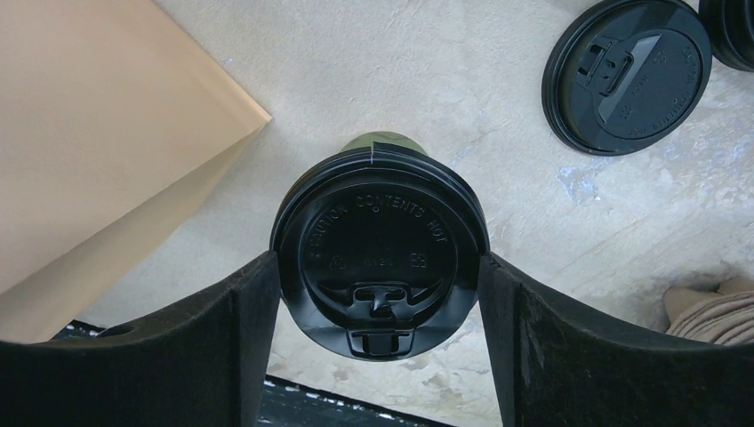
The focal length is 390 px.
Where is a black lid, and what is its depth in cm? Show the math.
Pixel: (629, 64)
Edge pixels: (543, 77), (708, 77)
Size in the image = 708 - 543 = 165 px
True size ≈ 8.7 cm
Distance from the camera = focal length * true size / size in the image = 390 * 8.7 / 165 = 20.6 cm
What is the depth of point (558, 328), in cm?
8.0
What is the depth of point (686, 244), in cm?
27.2
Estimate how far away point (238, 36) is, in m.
0.22
